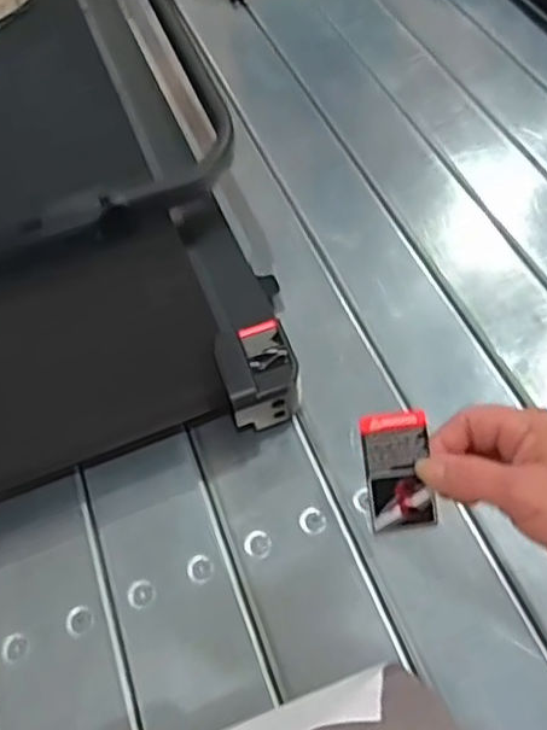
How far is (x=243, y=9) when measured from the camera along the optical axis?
1.17 metres

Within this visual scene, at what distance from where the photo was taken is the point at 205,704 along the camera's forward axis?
58.6 centimetres

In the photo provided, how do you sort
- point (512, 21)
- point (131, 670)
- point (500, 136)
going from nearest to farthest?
1. point (131, 670)
2. point (500, 136)
3. point (512, 21)

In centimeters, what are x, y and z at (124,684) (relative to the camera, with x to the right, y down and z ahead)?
(-11.1, 23.9, 60.3)

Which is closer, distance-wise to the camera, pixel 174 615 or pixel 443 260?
pixel 174 615

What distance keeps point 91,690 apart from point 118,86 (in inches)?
26.74

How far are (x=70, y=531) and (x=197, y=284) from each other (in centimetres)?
25.4

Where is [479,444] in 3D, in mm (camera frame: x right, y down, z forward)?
(107, 40, 385)

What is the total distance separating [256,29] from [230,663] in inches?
36.75

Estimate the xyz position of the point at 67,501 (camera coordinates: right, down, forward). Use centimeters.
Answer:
(-18.2, 11.8, 69.0)

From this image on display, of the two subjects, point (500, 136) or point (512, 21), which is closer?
point (500, 136)

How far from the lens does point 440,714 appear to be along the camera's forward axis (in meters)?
0.56

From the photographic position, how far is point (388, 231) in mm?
843

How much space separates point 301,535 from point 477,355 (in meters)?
0.25

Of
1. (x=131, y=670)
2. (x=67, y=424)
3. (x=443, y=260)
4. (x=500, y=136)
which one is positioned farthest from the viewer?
(x=500, y=136)

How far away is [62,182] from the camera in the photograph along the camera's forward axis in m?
0.78

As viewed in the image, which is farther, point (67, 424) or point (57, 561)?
point (67, 424)

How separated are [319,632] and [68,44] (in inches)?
31.89

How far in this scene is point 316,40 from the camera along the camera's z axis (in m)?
1.12

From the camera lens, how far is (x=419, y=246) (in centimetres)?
84.1

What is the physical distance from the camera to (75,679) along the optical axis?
1.998 ft

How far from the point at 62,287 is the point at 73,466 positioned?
0.586 ft

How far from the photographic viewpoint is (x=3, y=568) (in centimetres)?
66.2
